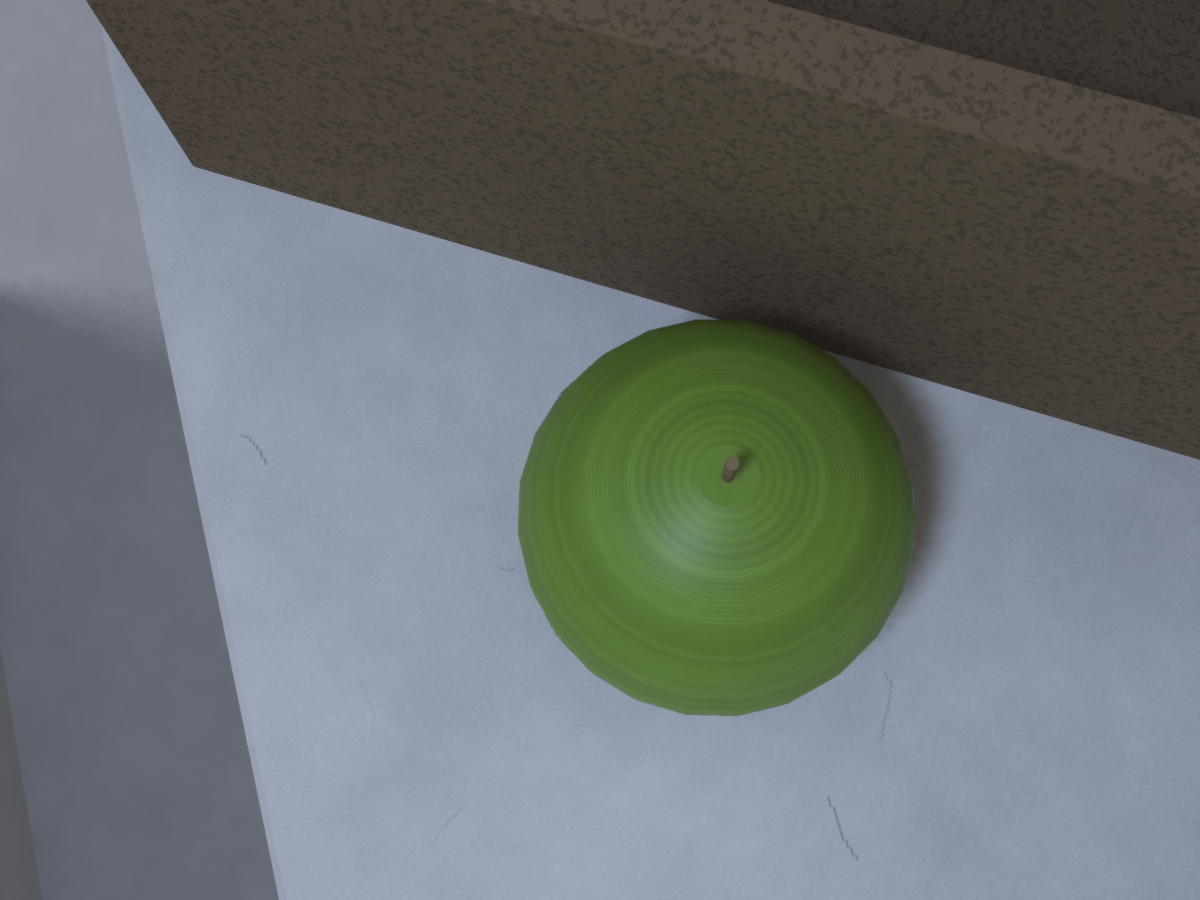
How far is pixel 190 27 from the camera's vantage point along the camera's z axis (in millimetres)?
291

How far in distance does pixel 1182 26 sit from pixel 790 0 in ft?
0.321

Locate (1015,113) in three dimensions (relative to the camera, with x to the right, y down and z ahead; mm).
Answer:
(67, -54, 240)

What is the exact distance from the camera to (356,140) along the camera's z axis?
0.321 meters

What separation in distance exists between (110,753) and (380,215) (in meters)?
0.869

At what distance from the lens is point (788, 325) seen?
34.8 cm

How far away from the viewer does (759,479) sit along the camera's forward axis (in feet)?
0.892

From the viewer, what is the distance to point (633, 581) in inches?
10.80

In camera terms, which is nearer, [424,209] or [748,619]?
[748,619]

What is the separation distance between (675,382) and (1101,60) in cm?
16.5

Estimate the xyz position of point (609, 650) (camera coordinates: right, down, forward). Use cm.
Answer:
(0.2, 3.8, 28.5)

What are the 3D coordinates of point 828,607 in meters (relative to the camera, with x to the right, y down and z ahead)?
(0.042, 0.029, 0.277)

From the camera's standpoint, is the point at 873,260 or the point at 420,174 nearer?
the point at 873,260

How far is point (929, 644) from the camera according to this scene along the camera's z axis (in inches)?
13.36

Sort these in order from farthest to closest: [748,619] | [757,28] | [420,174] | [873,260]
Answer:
[420,174], [873,260], [748,619], [757,28]

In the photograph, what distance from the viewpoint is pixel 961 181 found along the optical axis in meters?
0.255

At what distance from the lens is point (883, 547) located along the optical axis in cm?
28.2

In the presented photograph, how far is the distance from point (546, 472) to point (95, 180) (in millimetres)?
1052

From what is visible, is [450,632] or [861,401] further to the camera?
[450,632]

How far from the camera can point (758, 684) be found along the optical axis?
0.283m

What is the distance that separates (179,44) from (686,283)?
0.121 metres

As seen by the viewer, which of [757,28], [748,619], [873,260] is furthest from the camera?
[873,260]

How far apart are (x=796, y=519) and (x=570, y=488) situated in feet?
0.141
